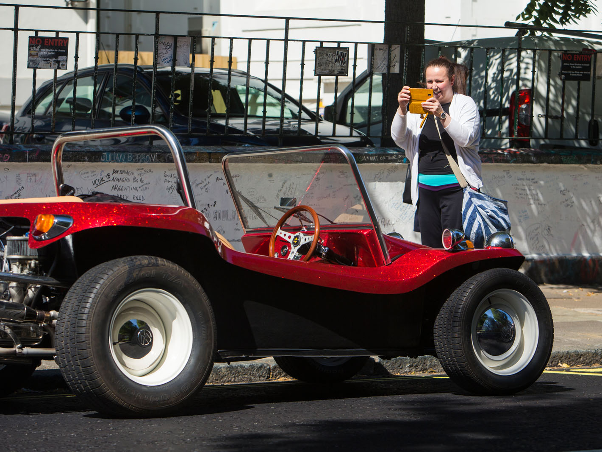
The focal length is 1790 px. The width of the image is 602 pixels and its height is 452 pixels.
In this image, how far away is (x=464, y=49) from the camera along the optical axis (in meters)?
20.2

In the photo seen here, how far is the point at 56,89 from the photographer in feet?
53.6

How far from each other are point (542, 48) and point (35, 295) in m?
12.5

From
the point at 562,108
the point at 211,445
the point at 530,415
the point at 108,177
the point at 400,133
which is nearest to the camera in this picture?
the point at 211,445

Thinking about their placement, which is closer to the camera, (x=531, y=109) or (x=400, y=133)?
(x=400, y=133)

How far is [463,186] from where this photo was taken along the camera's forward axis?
11351 millimetres

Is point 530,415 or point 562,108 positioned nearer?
point 530,415

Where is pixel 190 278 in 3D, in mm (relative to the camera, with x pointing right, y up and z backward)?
(-489, -231, -7892)

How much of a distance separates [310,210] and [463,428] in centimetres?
207

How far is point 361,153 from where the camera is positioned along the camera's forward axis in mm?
17180

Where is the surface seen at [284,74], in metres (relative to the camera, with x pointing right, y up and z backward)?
(-0.16, 1.44, -17.02)

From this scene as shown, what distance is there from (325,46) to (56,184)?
26.3 ft

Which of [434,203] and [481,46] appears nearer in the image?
[434,203]

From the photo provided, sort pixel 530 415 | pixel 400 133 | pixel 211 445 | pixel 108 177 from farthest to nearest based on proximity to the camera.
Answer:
pixel 108 177, pixel 400 133, pixel 530 415, pixel 211 445

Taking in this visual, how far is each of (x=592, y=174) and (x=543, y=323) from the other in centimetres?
933

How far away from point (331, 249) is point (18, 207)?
88.4 inches

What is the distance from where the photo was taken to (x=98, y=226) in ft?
24.5

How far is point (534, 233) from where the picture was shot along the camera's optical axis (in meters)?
18.2

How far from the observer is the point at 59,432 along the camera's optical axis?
24.4 ft

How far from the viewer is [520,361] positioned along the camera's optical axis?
9.50 m

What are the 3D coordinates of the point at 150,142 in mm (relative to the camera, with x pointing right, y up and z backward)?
(-1338, 744, -15921)

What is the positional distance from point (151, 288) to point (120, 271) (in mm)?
267

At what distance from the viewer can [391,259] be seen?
9737mm
